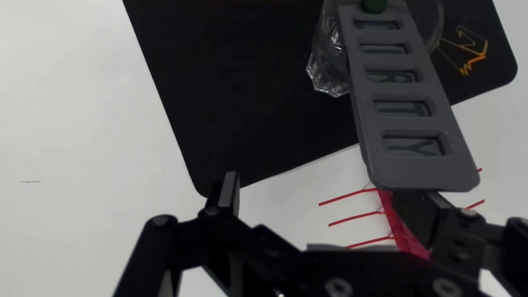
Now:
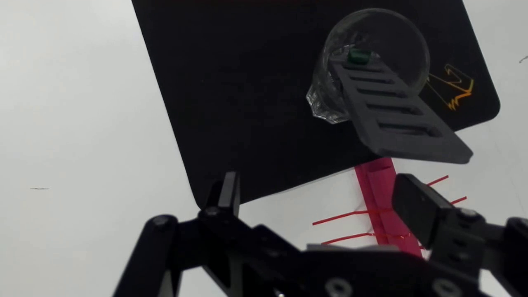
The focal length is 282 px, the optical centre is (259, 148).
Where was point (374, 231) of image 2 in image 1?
[384, 209]
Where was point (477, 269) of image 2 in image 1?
on the gripper
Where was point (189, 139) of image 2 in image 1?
[183, 122]
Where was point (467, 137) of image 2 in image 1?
[481, 104]
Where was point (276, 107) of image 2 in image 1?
[274, 83]
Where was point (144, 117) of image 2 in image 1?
[135, 101]
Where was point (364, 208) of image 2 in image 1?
[373, 185]
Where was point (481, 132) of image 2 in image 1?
[496, 98]
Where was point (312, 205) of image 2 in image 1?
[317, 184]
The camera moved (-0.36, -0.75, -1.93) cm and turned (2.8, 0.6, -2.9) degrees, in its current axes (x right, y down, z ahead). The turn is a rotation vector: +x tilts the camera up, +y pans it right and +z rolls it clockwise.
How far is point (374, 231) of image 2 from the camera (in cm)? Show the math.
In image 1: (384, 209)
Lens distortion: small
Corrected for the turn = (384, 209) rotated by (-2.8, -0.6, 2.9) degrees = (378, 230)
Parallax in x = 378 - 374 = 4 px, too small to triangulate
Estimated depth ≈ 31.9 cm
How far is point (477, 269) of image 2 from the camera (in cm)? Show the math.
In image 1: it moves with the camera, so can't triangulate
Estimated depth ≈ 8.1 cm
